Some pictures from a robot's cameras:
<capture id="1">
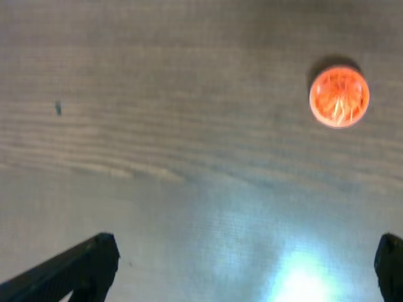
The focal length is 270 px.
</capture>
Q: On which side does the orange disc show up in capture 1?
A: right
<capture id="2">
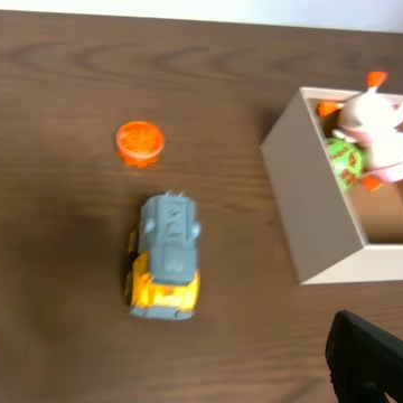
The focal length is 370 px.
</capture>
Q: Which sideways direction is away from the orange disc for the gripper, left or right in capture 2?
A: right
